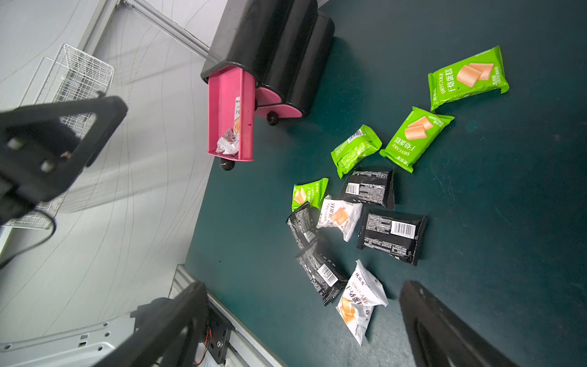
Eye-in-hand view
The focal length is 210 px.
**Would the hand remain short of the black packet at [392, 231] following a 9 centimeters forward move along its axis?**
yes

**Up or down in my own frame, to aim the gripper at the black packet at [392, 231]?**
down

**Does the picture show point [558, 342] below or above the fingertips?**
below

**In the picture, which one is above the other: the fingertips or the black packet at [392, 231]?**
the black packet at [392, 231]

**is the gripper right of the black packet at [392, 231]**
no

